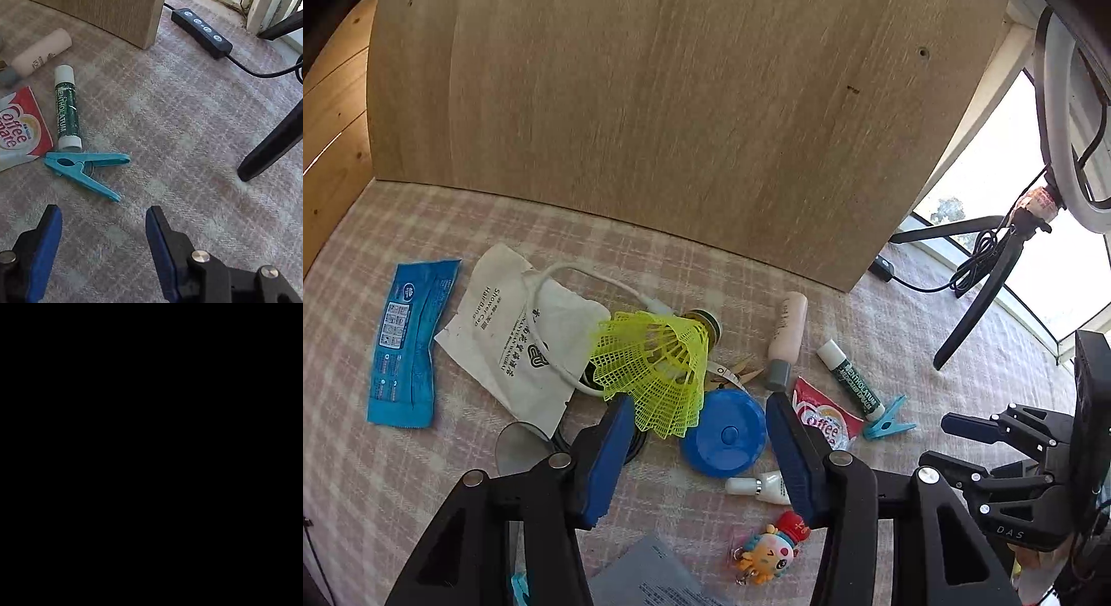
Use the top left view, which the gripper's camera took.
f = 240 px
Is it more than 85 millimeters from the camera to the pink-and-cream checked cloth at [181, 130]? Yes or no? Yes
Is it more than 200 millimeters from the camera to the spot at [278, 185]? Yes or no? No
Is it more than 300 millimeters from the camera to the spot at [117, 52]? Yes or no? No
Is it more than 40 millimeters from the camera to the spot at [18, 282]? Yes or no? Yes
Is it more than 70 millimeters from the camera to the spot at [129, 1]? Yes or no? Yes
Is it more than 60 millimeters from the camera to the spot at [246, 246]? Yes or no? Yes
